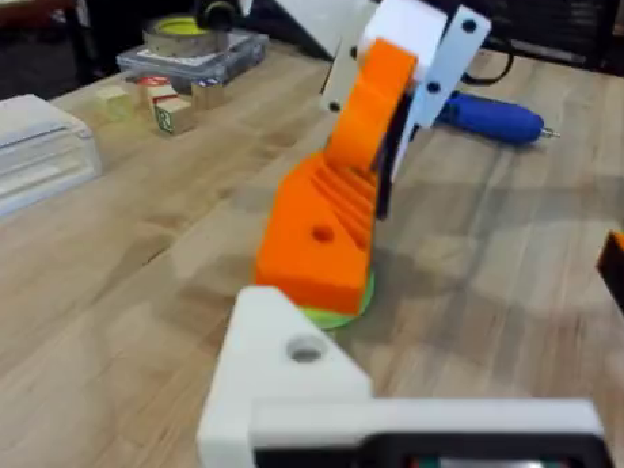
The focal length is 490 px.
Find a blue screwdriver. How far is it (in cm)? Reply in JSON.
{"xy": [491, 115], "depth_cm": 60.8}
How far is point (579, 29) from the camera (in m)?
1.47
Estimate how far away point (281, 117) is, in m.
0.63
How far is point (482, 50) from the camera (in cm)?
90.5
